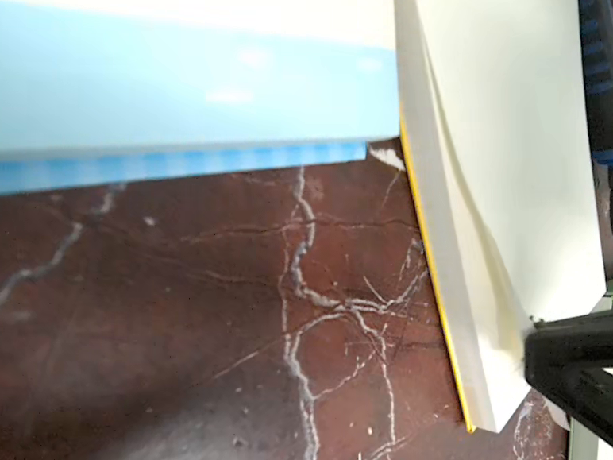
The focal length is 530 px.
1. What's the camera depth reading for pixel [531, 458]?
It's roughly 8.1 inches from the lens.
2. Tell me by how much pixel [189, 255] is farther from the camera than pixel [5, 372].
Looks like 0.8 inches.
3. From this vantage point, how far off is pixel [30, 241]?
Somewhere near 3.5 inches.
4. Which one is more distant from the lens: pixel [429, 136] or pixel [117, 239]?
Pixel [429, 136], by depth.
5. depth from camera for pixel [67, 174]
Somewhere near 3.6 inches.
